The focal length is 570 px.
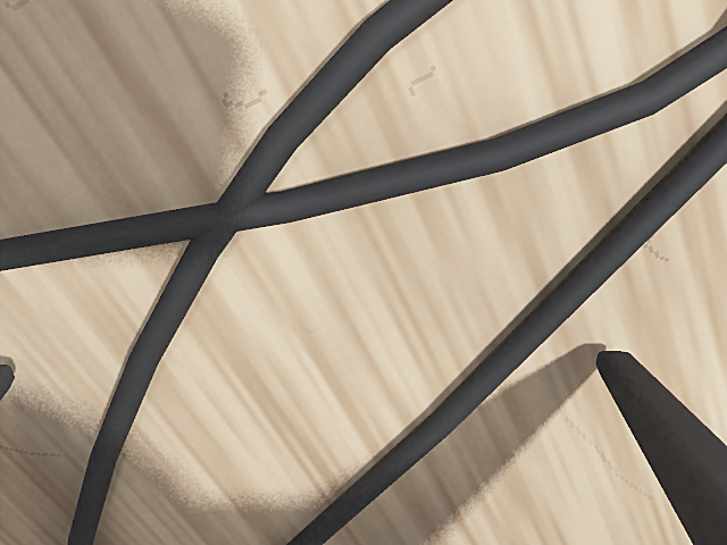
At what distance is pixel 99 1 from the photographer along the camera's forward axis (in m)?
0.076

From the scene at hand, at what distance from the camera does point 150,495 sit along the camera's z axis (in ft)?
0.384

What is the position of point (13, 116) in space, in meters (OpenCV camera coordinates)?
(-0.051, -0.023, 0.083)

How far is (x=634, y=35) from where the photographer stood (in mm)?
78

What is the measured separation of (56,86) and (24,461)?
0.246 ft

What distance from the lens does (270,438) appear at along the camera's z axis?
110 mm

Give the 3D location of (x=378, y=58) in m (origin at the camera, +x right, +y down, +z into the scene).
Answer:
(0.002, -0.028, 0.076)

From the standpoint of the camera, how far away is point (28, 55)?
79mm

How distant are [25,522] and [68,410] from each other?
0.112 ft

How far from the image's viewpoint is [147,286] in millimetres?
95

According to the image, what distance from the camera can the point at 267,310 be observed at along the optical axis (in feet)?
0.320

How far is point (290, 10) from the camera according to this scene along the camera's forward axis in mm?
76

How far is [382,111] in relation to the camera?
0.083 meters

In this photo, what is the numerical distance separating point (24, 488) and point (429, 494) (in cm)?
8.2

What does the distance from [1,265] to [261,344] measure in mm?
42

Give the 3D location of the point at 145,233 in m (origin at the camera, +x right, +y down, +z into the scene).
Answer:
(-0.033, -0.006, 0.086)
